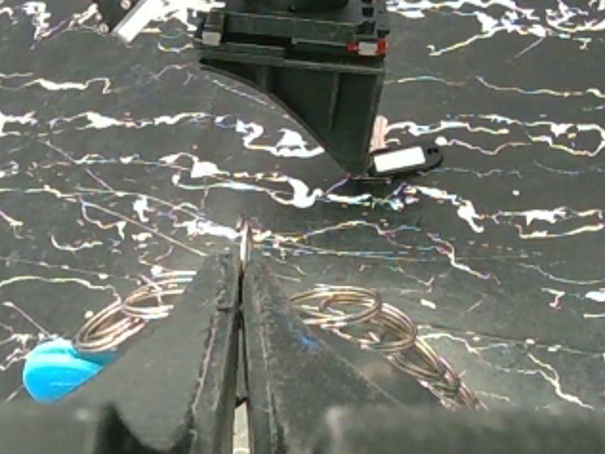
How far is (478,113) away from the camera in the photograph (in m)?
0.48

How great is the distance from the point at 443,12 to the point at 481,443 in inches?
21.24

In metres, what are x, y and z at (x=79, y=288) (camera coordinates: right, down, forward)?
(-0.142, 0.039, 0.468)

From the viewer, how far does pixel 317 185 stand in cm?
47.3

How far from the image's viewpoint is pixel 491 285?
0.41 metres

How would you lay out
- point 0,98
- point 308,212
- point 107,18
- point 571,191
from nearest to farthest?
point 107,18 < point 571,191 < point 308,212 < point 0,98

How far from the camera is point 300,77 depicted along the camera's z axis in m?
0.40

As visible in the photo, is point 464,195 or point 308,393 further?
point 464,195

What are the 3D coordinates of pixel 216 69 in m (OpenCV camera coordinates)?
(-0.046, -0.083, 0.389)

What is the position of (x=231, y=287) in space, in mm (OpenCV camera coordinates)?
(-12, 10, 130)

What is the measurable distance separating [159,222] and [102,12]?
15.0 cm

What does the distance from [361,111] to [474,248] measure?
0.10 meters

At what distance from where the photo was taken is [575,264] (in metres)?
0.40

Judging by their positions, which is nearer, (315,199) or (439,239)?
(439,239)

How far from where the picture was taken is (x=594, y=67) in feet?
1.57

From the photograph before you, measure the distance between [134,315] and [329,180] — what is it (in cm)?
14.6

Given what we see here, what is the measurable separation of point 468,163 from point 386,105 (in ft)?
0.24

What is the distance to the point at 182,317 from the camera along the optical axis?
0.354 feet

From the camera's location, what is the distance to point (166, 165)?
0.51 m

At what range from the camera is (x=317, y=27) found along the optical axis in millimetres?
370

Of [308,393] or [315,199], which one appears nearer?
[308,393]

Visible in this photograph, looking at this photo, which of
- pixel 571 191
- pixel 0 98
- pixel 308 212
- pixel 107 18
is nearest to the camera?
pixel 107 18

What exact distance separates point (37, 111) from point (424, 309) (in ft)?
1.16
